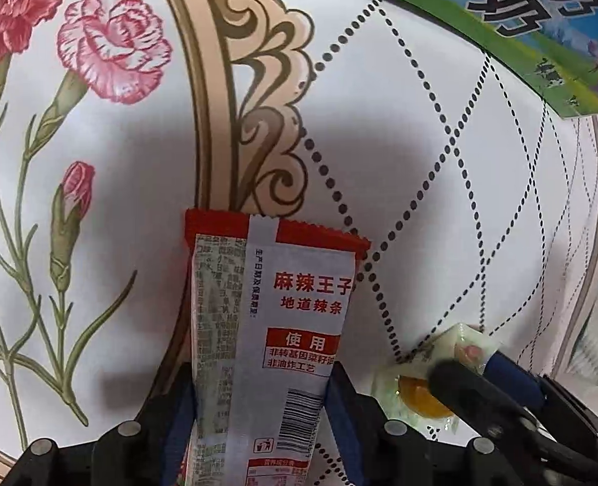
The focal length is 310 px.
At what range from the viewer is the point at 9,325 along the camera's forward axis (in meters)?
0.077

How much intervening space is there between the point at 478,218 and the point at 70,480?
0.672ft

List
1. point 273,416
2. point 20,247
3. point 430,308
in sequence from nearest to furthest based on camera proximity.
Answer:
point 20,247 < point 273,416 < point 430,308

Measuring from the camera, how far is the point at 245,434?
0.356 ft

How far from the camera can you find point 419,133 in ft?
0.421

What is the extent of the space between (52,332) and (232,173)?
9.0 centimetres

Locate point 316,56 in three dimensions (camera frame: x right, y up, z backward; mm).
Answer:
(9, 75, -109)

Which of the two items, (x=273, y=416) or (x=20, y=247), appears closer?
(x=20, y=247)

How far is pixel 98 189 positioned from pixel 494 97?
0.697ft

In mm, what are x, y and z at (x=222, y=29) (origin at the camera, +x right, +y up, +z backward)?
(-26, 84, -97)

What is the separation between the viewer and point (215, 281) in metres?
0.101

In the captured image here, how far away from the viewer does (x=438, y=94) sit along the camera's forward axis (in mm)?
131

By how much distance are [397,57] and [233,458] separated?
19.3 centimetres

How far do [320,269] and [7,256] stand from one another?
118 millimetres

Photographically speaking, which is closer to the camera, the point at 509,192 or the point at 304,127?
the point at 304,127

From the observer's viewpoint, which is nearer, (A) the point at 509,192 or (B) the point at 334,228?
(B) the point at 334,228

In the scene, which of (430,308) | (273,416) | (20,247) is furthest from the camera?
(430,308)

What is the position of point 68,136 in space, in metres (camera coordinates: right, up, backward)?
(-0.079, 0.042, -0.084)

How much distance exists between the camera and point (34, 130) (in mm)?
78

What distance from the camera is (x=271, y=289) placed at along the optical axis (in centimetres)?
10.5

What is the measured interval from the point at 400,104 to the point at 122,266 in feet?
0.428

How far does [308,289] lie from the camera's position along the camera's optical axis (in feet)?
0.356

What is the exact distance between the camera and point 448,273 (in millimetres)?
142
